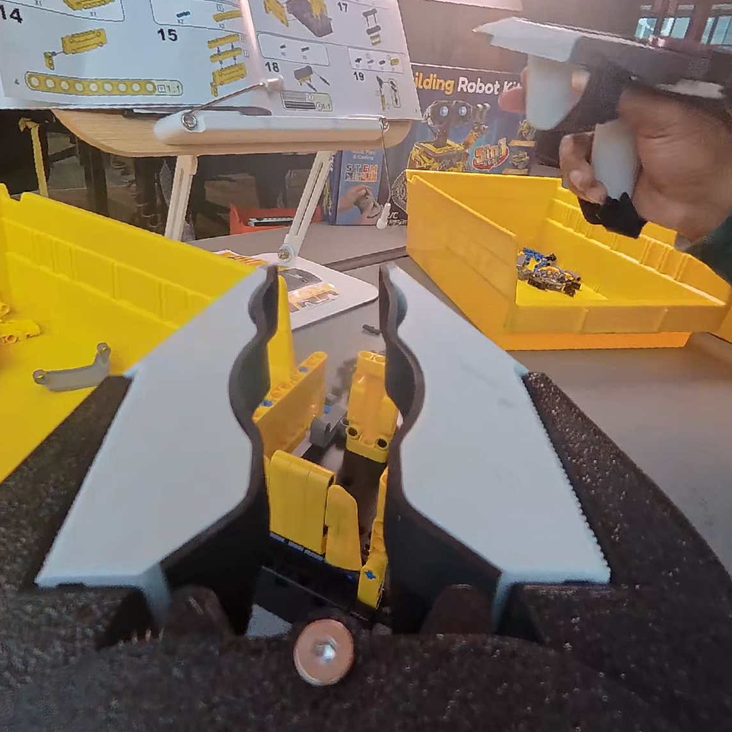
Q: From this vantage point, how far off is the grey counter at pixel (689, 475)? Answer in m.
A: about 0.334 metres
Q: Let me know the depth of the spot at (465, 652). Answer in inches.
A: about 2.2 inches
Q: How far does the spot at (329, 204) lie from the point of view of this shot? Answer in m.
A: about 0.747 metres
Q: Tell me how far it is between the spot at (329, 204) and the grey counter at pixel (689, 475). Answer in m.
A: about 0.573 metres
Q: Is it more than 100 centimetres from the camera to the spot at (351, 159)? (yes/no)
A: no
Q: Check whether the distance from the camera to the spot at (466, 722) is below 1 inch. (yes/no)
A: no
